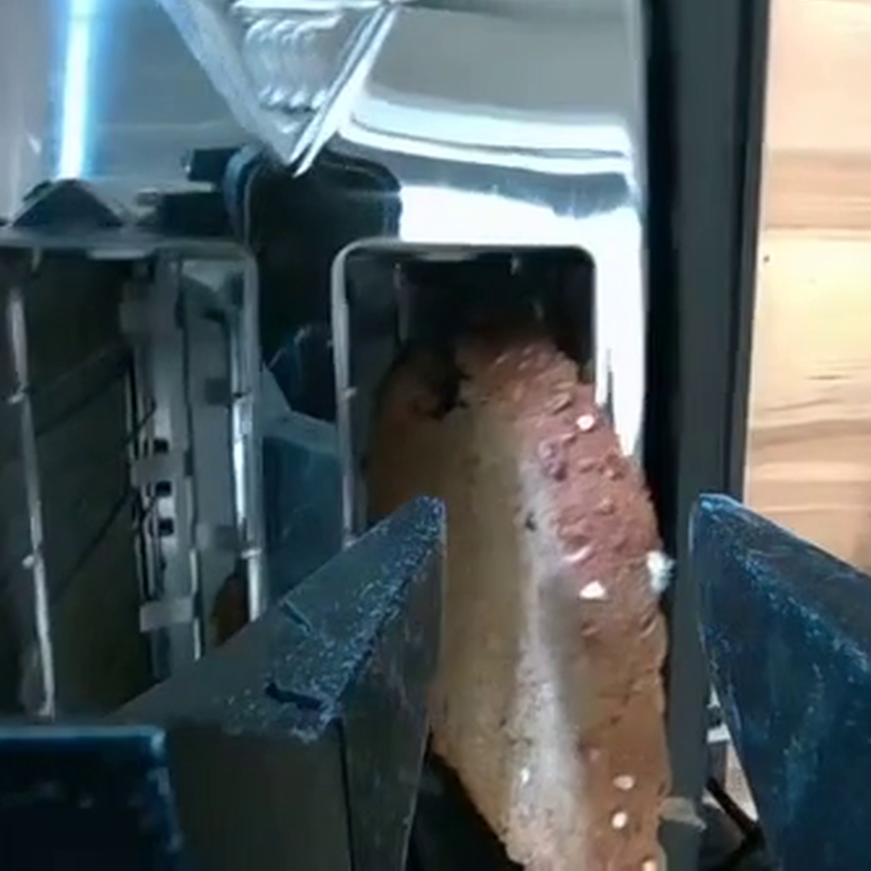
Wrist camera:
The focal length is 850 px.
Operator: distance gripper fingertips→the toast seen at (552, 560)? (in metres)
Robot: 0.005
